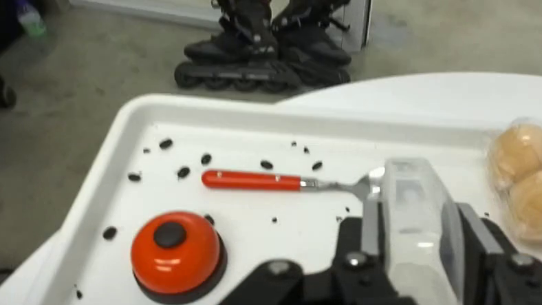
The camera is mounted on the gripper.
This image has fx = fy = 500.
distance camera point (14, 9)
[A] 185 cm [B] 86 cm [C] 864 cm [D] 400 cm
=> A
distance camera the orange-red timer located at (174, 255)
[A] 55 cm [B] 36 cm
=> B
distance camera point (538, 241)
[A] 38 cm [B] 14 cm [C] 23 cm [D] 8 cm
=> A
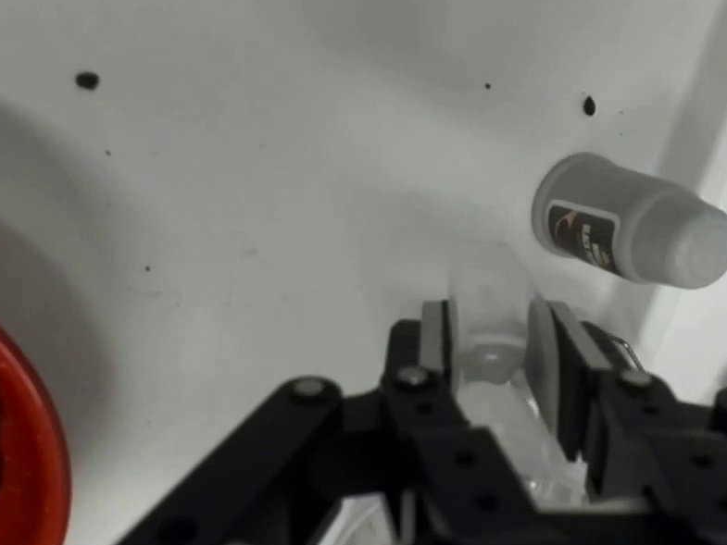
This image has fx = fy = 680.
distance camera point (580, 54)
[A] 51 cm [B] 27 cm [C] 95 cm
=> B
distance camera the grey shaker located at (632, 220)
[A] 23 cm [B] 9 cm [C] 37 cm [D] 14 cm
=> A
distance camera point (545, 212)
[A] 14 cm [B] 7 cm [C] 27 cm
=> C
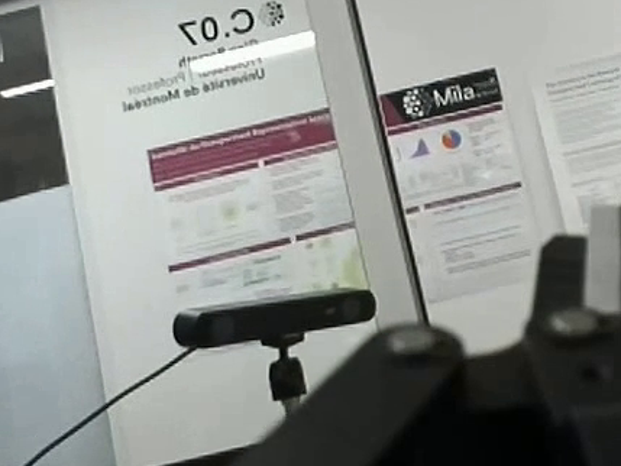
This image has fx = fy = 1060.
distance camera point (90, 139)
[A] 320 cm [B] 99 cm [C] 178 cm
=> A
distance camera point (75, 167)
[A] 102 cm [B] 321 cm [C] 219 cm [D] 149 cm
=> B
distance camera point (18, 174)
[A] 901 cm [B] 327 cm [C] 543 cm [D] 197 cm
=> B
